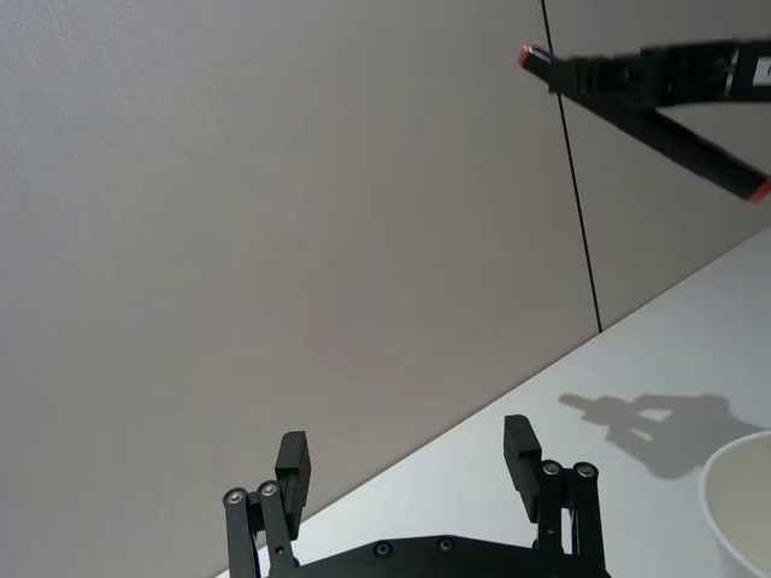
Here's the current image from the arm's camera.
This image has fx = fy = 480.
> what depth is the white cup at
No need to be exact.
19 centimetres
